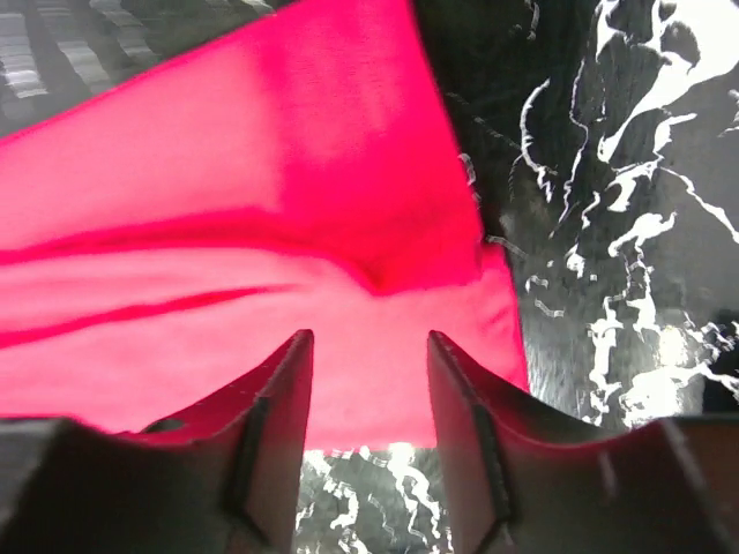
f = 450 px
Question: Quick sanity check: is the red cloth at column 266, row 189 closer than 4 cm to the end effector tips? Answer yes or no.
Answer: no

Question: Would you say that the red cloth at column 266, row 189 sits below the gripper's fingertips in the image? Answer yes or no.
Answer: no

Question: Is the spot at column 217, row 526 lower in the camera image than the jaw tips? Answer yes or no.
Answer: yes

